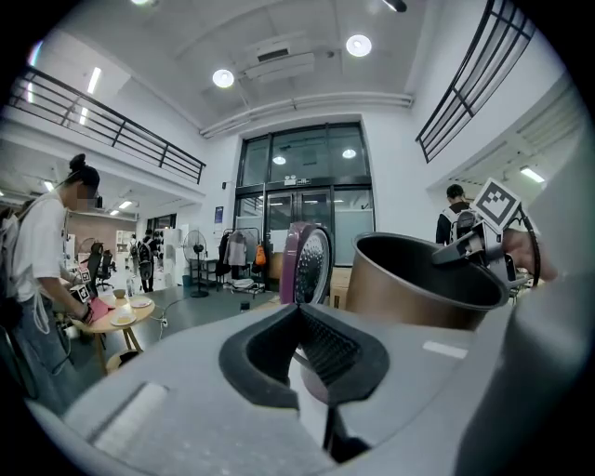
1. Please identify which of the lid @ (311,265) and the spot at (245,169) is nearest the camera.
That would be the lid @ (311,265).
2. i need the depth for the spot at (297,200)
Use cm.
About 329.0 cm from the camera.
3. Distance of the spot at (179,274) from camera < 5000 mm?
yes
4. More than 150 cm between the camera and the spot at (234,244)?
yes
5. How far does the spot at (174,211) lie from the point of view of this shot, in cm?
Around 416.3 cm.
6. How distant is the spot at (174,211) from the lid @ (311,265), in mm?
Estimated: 5977 mm.
